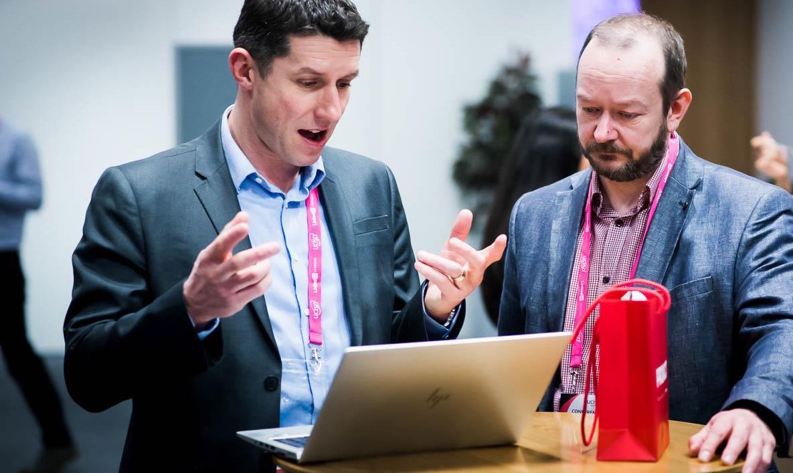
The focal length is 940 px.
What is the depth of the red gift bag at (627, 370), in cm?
171.8
